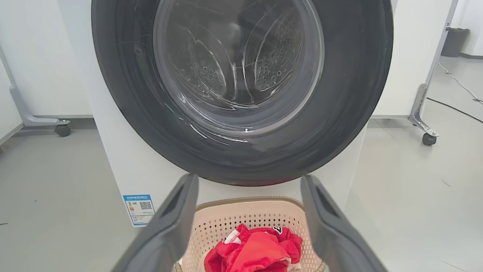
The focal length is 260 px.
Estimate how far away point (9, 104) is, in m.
1.063
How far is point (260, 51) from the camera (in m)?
0.517
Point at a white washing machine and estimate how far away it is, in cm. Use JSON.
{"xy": [234, 44], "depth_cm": 51.1}
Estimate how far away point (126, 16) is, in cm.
40.9
